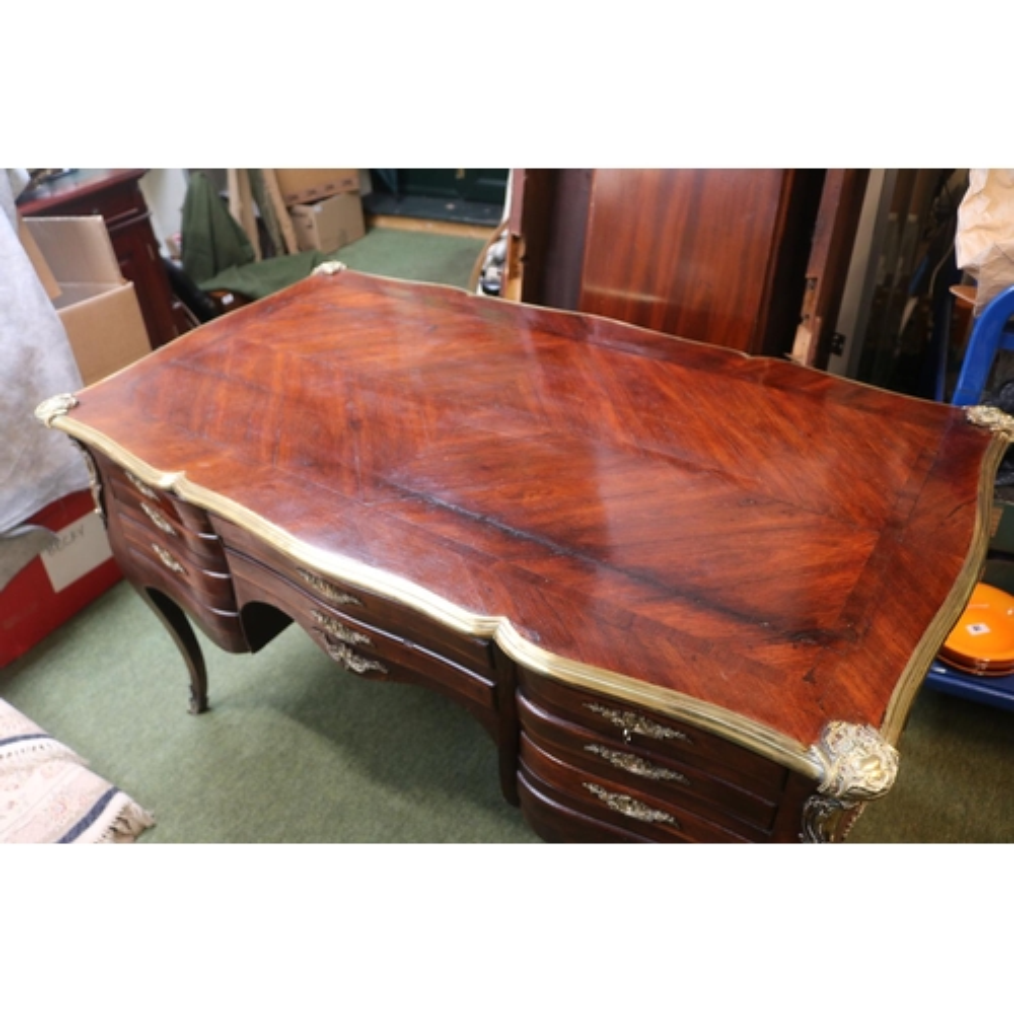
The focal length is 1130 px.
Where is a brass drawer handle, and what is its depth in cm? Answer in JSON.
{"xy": [635, 765], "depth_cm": 159.0}
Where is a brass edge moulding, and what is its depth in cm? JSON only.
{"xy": [469, 623], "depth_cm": 154.8}
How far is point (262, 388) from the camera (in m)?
2.075
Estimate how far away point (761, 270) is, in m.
2.308
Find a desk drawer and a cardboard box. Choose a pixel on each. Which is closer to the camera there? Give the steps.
Desk drawer: at (364, 603), depth ≈ 173.0 cm
Cardboard box: at (88, 293), depth ≈ 288.4 cm
Depths: 173.0 < 288.4
Answer: desk drawer
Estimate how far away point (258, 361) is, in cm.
216.6
